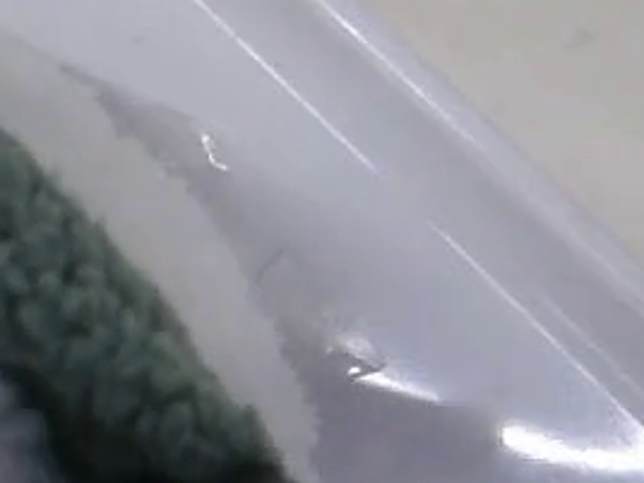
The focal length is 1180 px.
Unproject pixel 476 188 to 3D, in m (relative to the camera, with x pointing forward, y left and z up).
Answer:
(0.237, -0.030, 0.010)

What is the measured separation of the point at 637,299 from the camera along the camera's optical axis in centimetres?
23.4

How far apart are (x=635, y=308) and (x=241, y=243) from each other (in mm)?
76

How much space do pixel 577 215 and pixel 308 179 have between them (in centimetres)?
5.2

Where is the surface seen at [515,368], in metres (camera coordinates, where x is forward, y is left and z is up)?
(0.240, -0.037, -0.025)

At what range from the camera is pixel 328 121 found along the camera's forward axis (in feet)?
0.783

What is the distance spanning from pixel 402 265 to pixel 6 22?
94 mm

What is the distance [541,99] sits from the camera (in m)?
0.242

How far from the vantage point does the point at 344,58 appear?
0.238 m

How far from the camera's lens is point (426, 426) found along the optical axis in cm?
23.9

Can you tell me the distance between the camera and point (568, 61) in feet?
0.794

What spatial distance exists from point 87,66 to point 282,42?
4.0 cm

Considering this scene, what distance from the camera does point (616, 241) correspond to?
0.786ft

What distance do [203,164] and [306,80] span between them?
0.026m

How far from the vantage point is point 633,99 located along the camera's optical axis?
0.242 metres

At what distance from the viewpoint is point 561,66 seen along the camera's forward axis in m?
0.242

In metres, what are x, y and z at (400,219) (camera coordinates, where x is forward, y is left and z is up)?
(0.240, -0.015, 0.004)

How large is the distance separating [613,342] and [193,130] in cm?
9.1
